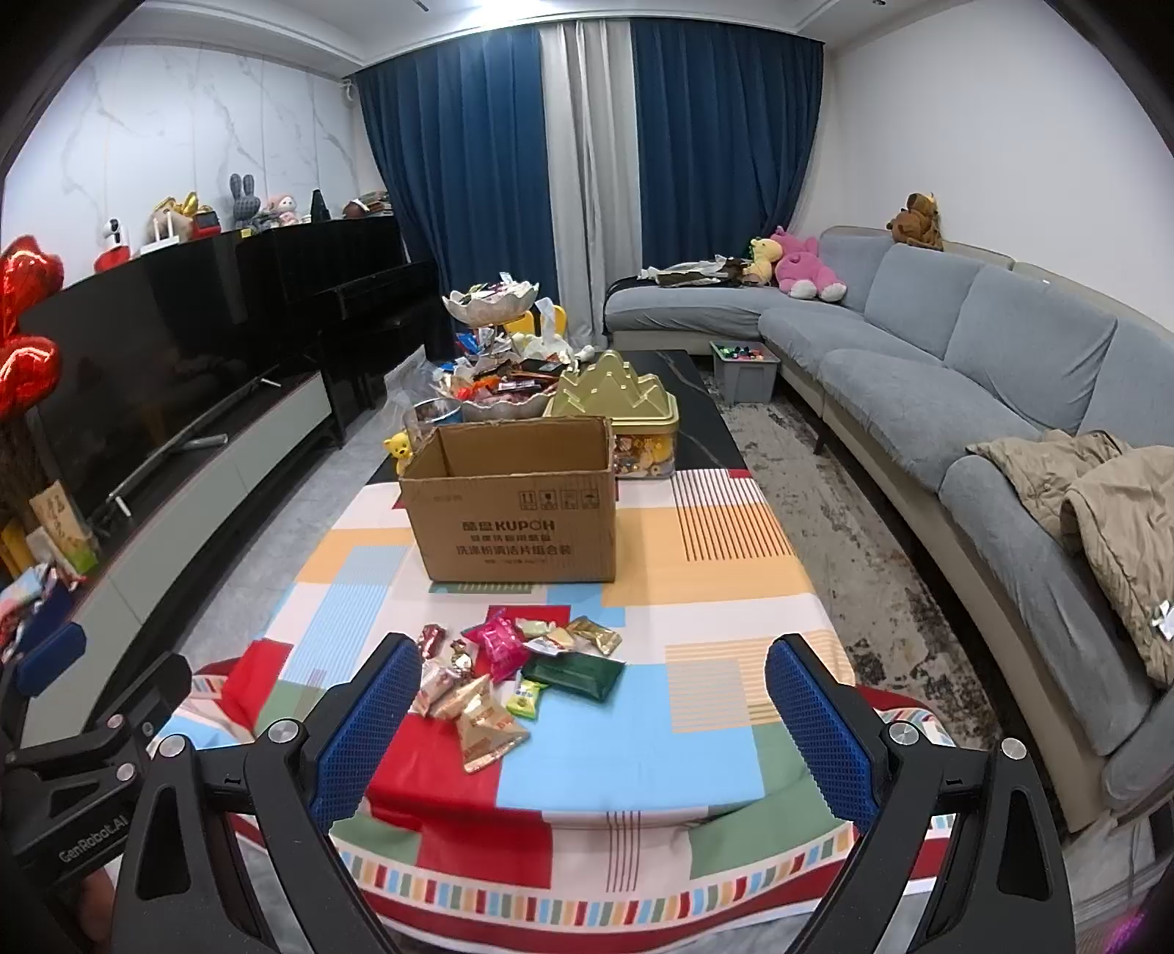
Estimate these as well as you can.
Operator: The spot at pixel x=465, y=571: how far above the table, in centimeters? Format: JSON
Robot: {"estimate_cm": 2.8}
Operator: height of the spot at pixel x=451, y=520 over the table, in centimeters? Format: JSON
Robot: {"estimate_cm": 10.5}
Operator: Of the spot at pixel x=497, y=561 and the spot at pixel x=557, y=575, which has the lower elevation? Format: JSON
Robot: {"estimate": "spot at pixel x=557, y=575"}
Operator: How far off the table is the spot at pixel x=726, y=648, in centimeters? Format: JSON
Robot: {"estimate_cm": 0.0}
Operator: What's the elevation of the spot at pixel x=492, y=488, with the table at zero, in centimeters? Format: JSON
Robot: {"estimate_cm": 14.5}
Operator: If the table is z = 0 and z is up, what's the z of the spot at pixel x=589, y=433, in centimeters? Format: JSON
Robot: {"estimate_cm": 13.1}
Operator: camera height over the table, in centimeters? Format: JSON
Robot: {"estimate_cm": 38.1}
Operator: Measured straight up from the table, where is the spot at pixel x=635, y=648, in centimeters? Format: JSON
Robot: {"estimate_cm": 0.0}
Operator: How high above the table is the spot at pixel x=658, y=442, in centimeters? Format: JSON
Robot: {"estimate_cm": 6.6}
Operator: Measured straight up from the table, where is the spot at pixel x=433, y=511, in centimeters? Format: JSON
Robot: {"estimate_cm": 11.8}
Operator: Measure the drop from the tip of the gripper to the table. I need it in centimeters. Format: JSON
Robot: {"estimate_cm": 27.8}
